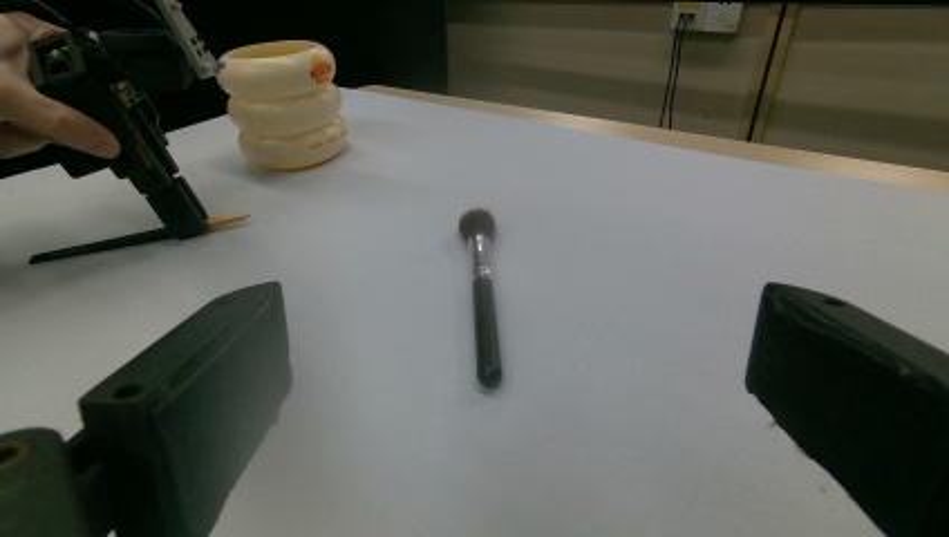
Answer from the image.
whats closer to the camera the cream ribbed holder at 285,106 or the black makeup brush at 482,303 The black makeup brush.
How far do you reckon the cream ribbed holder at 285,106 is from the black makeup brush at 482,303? 0.277 meters.
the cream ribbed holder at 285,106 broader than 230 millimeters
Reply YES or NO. NO.
